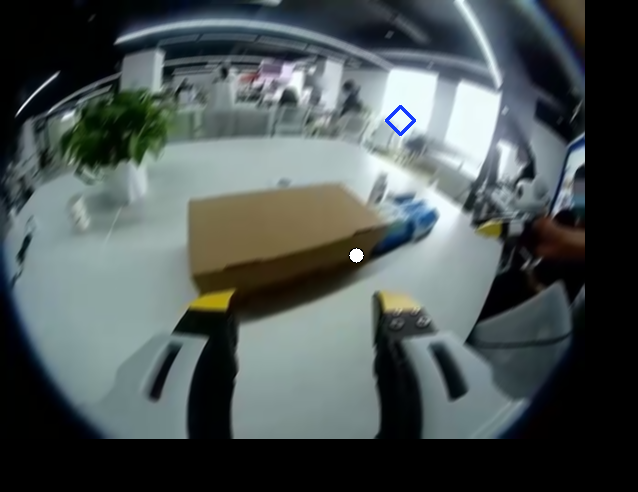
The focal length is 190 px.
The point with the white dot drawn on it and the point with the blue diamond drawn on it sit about 537.6 centimeters from each other.
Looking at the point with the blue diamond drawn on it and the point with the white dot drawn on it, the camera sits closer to the point with the white dot drawn on it.
